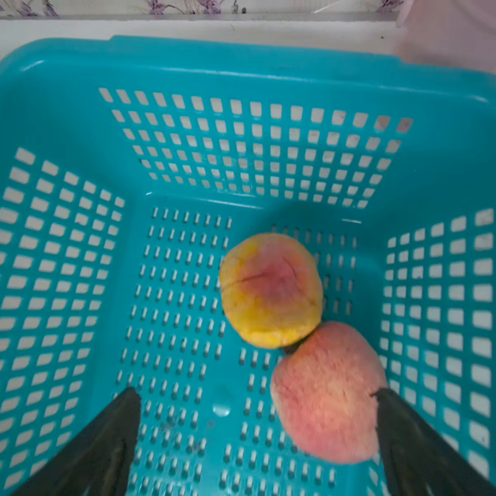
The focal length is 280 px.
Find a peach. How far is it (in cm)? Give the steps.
Pixel: (326, 381)
Opposite edges: (292, 440), (379, 361)
Size in the image = √((379 − 292)² + (440 − 361)²) = 118 px
Actual size ≈ 6.0 cm
Distance = focal length × actual size / size in the image = 280 × 6.0 / 118 = 14.2 cm
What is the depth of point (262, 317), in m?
0.151
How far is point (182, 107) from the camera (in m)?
0.152
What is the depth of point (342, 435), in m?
0.136
